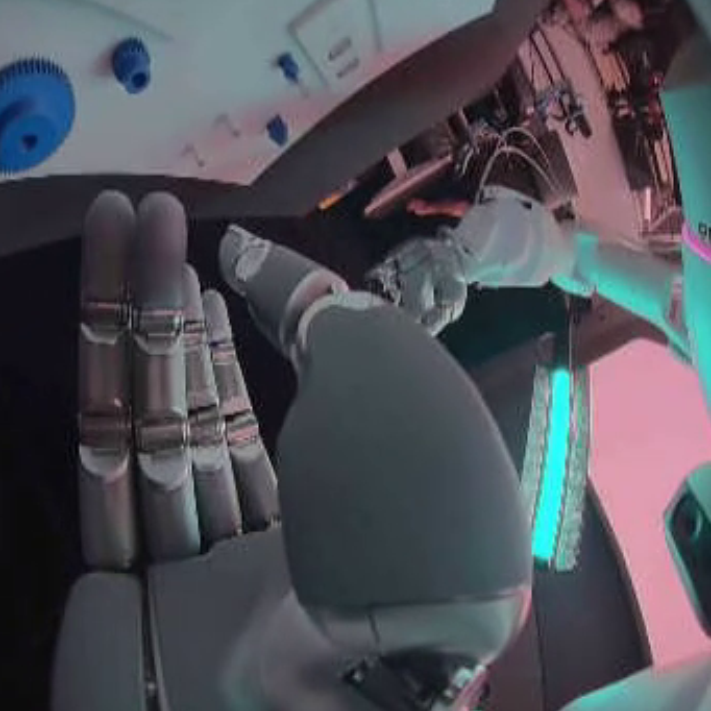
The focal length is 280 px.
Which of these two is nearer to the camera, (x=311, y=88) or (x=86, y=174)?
(x=86, y=174)

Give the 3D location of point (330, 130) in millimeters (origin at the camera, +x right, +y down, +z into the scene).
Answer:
(-25, -269, 372)

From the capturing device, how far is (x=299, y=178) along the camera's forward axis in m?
0.495

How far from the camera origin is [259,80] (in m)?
0.189

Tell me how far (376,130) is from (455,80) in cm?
16.7

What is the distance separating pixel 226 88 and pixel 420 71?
29.6cm

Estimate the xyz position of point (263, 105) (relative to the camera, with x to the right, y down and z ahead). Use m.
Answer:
(-0.079, -0.199, 0.225)

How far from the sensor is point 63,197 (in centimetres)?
13.4

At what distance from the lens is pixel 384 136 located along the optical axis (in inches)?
20.74

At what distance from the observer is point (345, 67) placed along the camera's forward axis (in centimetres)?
22.9

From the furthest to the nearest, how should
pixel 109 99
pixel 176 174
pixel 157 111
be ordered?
1. pixel 176 174
2. pixel 157 111
3. pixel 109 99

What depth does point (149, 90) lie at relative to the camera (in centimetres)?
12.1

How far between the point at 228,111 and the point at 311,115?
0.133 metres

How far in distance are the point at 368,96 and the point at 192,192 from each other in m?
0.261

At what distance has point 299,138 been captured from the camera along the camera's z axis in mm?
342

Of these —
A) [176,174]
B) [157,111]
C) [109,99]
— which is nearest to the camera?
[109,99]

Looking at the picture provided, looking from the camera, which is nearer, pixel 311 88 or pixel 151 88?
pixel 151 88

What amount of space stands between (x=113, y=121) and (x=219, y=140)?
0.410 ft

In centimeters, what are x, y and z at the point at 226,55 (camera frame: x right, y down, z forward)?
(-8.0, -17.4, 14.2)

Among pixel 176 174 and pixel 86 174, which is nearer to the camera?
pixel 86 174

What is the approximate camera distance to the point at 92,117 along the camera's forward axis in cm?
10.0

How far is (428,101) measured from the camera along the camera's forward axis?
45.2 cm

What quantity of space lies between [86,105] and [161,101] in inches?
2.26
